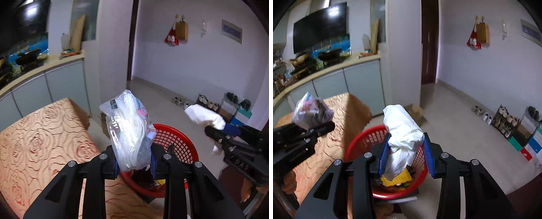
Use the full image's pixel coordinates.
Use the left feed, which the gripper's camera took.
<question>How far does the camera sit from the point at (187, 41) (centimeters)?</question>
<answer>122.5cm</answer>
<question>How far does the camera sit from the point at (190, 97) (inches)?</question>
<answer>65.6in</answer>
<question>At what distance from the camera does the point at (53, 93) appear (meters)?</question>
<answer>0.705m</answer>
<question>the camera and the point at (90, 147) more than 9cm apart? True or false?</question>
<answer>True</answer>
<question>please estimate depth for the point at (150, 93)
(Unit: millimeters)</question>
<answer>1884mm</answer>
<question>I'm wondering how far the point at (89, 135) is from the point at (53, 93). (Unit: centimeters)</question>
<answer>79.4cm</answer>
